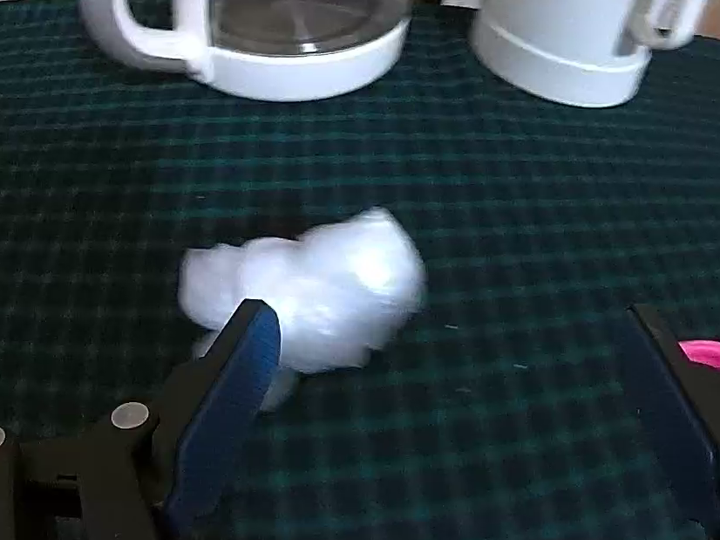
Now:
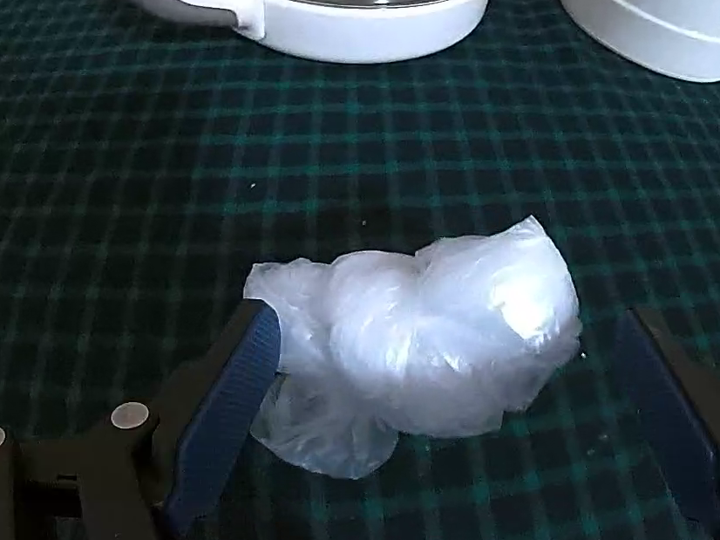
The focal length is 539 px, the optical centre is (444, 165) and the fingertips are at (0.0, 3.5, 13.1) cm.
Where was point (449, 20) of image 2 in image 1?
[366, 62]
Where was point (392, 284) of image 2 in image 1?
[282, 256]
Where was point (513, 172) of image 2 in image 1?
[408, 186]
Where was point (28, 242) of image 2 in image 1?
[23, 243]
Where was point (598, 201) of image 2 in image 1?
[478, 208]
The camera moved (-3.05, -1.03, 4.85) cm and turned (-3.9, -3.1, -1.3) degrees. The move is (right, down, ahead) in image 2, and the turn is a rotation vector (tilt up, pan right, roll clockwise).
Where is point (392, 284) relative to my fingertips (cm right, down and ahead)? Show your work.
Match in image 1: (282, 256)
Lens distortion: too large to triangulate
Depth ≈ 11.8 cm
Right of the camera = (x - centre x) × depth / focal length = (392 - 444) × 11.8 / 539 = -1.1 cm
Down from the camera = (y - centre y) × depth / focal length = (284 - 165) × 11.8 / 539 = 2.6 cm
Offset = (right, down, depth) - fingertips = (-1.1, 2.6, 11.8) - (0.0, 3.5, 13.1) = (-1.1, -0.9, -1.3) cm
Between the fingers? maybe
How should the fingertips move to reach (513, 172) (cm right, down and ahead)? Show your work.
Match in image 1: (408, 186)
Lens distortion: small
With the camera's turn undone = (408, 186) rotated by (3.9, 3.1, 1.3) degrees = (437, 149)
Shift in x = 437 - 513 = -76 px
Pixels from centre = 437 - 444 = -7 px
Depth = (focal length × move right - pixels from centre × move ahead) / shift = (539 × (-3.05) - (-7) × 4.85) / (-76) = (-1643.95 - (-33.95)) / (-76) = -1610 / (-76) = 21.2 cm
Right of the camera = (x - centre x) × depth / focal length = (513 - 444) × 21.2 / 539 = 2.7 cm
Down from the camera = (y - centre y) × depth / focal length = (172 - 165) × 21.2 / 539 = 0.3 cm
Offset = (right, down, depth) - fingertips = (2.7, 0.3, 21.2) - (0.0, 3.5, 13.1) = (2.7, -3.2, 8.1) cm
Between the fingers? no
